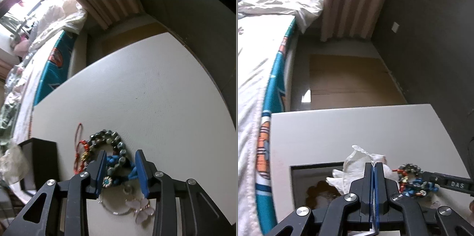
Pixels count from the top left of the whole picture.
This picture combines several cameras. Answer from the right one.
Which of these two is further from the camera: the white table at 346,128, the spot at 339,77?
spot at 339,77
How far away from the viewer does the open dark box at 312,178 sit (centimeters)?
21.7
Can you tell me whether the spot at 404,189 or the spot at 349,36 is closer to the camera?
spot at 404,189
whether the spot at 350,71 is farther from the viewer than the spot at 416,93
Yes.
